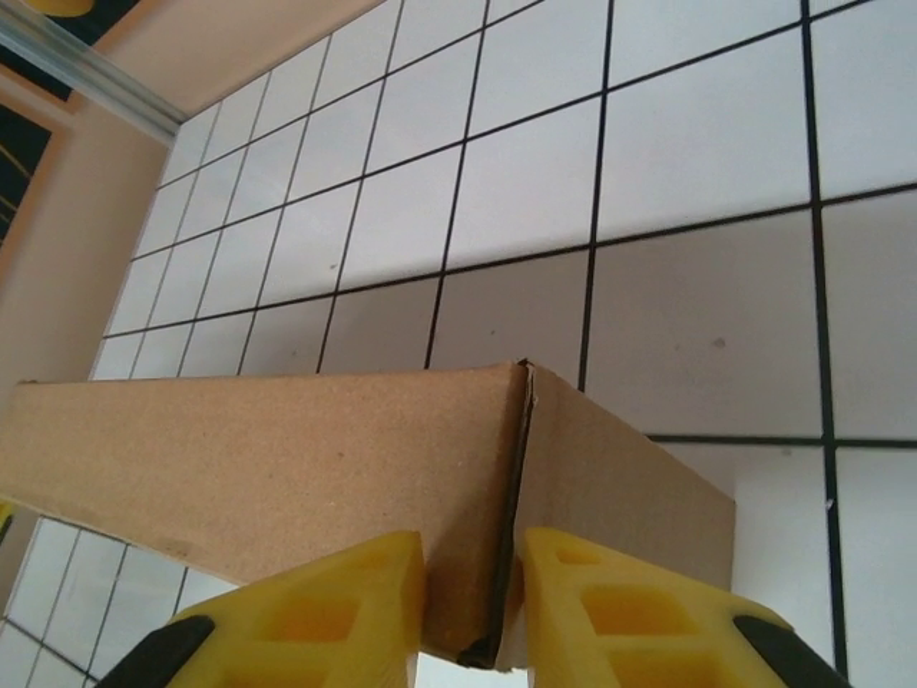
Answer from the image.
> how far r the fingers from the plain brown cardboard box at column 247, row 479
2.5 inches
